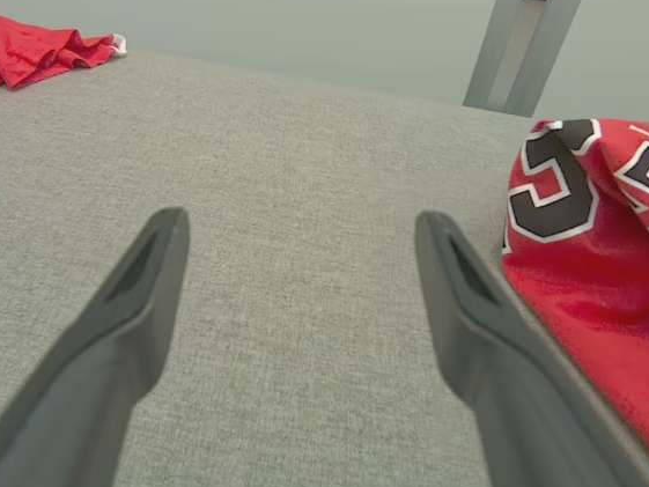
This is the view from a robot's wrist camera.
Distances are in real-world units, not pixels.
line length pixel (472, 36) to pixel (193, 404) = 26.0 inches
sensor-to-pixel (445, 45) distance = 29.0 inches
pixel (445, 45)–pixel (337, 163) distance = 18.5 inches
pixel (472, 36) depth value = 28.7 inches
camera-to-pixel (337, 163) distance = 13.6 inches
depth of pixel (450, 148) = 15.4 inches
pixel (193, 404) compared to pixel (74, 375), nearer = pixel (74, 375)
